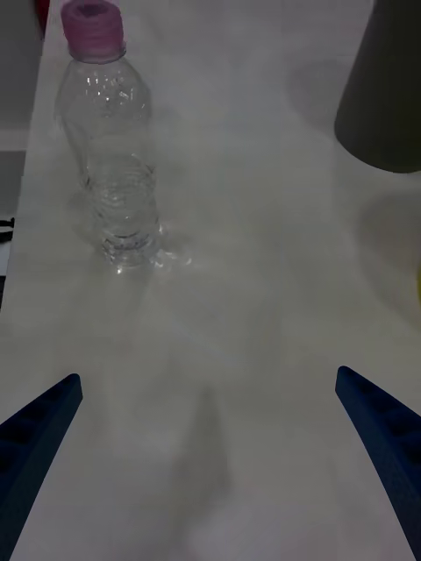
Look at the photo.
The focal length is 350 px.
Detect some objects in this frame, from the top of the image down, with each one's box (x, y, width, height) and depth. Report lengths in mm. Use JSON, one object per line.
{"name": "clear plastic bottle", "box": [56, 0, 103, 266], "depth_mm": 209}
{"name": "dark gray cup", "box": [335, 0, 86, 173], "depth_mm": 426}

